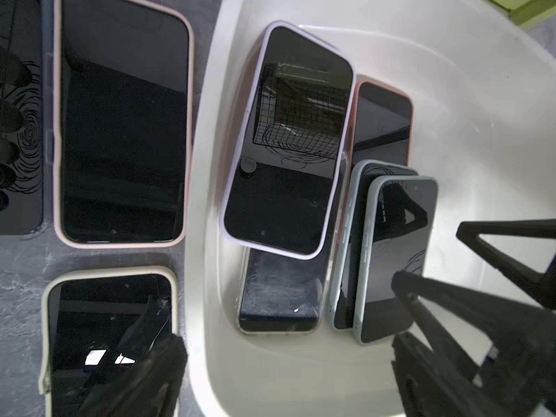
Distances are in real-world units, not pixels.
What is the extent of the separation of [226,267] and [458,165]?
0.915 feet

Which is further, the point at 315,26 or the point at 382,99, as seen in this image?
the point at 382,99

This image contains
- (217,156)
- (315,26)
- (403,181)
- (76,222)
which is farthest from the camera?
(403,181)

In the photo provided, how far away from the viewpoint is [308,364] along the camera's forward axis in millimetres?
180

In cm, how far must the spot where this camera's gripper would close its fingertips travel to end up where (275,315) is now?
9.3

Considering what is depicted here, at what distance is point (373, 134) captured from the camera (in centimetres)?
21.3

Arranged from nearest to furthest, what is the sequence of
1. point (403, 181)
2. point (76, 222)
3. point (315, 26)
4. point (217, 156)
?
point (217, 156) < point (76, 222) < point (315, 26) < point (403, 181)

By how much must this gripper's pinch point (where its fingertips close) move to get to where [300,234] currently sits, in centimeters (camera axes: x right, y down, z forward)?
(1.2, -3.4, 6.8)

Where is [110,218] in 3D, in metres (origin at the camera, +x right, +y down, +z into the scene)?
(-0.110, 0.006, 0.158)

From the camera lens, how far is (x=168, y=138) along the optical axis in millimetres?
166

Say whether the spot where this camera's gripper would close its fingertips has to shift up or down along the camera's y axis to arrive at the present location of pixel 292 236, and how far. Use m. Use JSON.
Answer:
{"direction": "up", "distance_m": 0.033}

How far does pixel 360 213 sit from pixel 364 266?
44mm

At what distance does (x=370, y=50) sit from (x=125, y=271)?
0.245 meters

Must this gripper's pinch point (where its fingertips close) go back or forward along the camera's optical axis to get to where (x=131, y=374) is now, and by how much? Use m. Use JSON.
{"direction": "back", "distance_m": 0.023}

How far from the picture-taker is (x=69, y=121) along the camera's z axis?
14.9cm

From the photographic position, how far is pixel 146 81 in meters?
0.161

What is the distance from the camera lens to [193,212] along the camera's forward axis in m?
0.107

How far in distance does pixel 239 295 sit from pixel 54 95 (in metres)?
0.165

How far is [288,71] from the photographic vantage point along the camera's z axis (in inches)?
6.59

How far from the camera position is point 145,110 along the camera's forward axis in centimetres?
16.2

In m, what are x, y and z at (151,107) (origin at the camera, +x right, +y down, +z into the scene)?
(-0.086, -0.064, 0.163)

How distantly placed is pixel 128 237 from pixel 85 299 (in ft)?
0.146

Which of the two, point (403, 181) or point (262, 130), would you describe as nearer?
point (262, 130)

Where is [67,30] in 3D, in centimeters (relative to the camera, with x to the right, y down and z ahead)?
(-12.6, -10.1, 14.7)

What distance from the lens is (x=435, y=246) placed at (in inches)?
10.25

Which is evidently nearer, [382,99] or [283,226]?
[283,226]

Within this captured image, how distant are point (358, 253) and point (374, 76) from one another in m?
0.150
